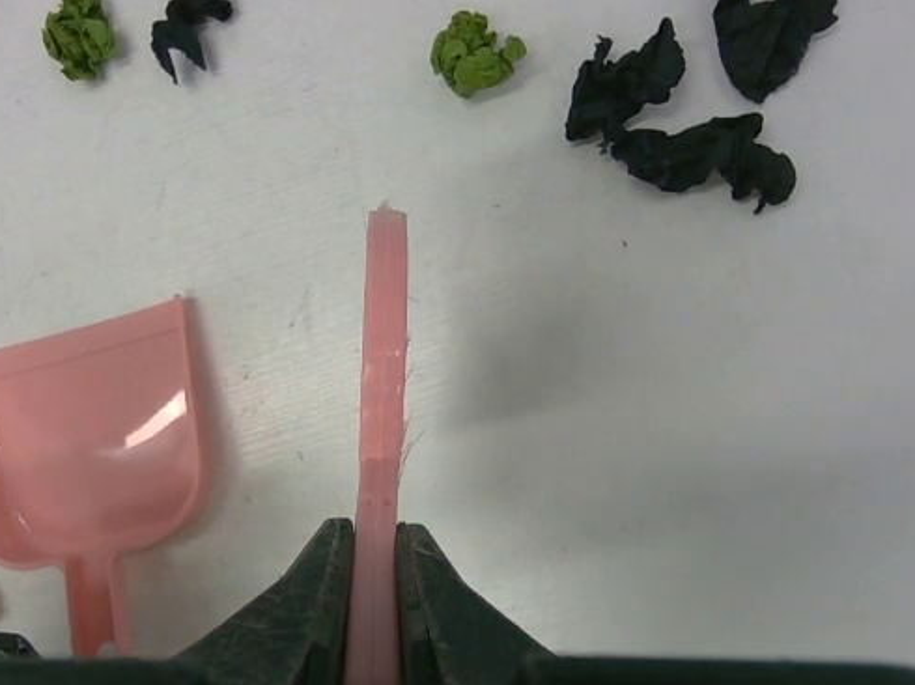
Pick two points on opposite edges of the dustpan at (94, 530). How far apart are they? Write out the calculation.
Physical size ≈ 17.1 cm
Opposite edges: (68, 332), (110, 645)
Size in pixels = √((110 − 68)² + (645 − 332)²) = 316 px
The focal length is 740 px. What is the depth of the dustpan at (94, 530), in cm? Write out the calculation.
Depth = focal length × physical size ÷ size in pixels = 740 × 17.1 ÷ 316 = 40.0 cm
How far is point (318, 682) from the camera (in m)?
0.072
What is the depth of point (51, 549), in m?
0.410
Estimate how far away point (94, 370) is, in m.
0.402
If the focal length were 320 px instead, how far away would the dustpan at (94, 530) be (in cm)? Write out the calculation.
Depth = focal length × physical size ÷ size in pixels = 320 × 17.1 ÷ 316 = 17.3 cm
